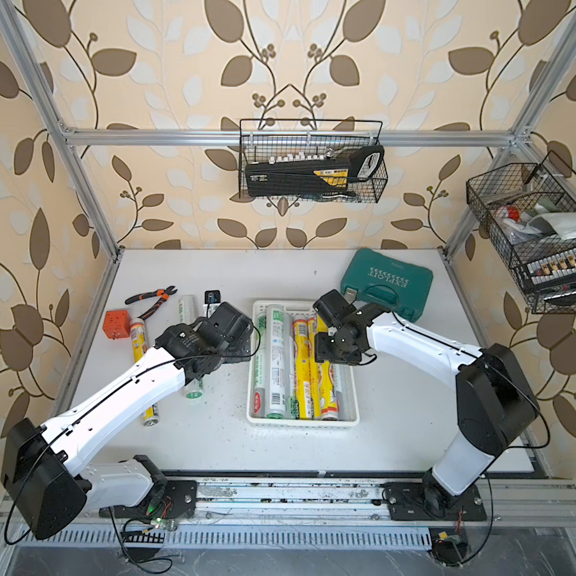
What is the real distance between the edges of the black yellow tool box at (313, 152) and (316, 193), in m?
0.10
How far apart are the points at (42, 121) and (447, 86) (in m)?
1.00
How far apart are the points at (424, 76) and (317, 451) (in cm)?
91.8
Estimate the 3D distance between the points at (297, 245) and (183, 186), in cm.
44.3
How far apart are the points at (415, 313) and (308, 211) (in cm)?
44.7
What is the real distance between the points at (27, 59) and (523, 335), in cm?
138.0
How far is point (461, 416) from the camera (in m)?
0.50
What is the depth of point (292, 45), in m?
0.79
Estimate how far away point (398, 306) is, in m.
1.02
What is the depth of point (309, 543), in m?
0.71
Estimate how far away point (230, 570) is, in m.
0.68
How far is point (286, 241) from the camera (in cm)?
124.1
